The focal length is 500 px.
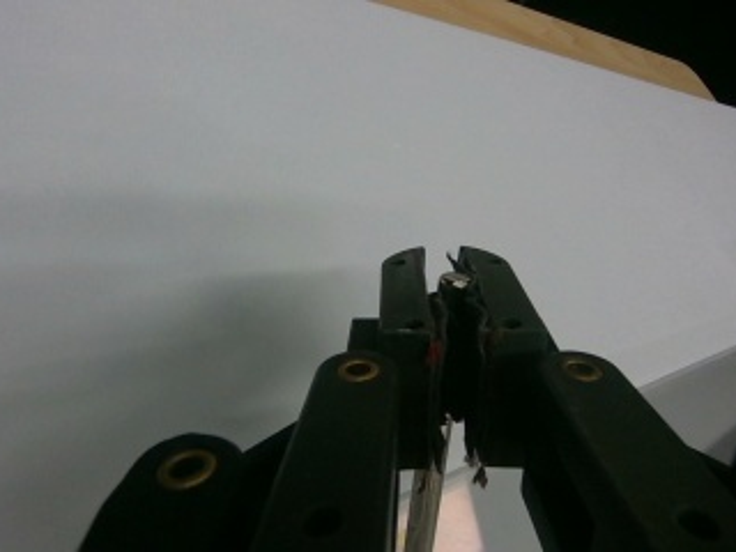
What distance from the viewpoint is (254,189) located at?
0.149 metres

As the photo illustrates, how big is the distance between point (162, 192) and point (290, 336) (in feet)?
0.169

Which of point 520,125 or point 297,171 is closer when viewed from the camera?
point 297,171

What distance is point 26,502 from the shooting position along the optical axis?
0.093 meters

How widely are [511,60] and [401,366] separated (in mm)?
246

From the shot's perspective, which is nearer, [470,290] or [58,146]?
[470,290]

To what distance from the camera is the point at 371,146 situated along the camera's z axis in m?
0.183

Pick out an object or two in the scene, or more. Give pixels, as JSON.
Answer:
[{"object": "rod", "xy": [456, 281]}]

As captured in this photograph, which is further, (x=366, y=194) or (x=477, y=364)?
(x=366, y=194)

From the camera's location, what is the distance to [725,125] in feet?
1.360

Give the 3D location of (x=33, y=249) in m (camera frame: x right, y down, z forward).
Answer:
(-0.074, -0.006, 0.114)

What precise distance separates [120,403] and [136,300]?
0.080ft

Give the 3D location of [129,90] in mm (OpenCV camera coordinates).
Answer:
(-68, -53, 146)

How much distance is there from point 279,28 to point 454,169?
86 millimetres

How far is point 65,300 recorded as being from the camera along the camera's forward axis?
0.112 meters

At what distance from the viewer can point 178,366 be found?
11.6 centimetres

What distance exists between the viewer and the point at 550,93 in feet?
0.909

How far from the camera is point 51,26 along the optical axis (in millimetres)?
144
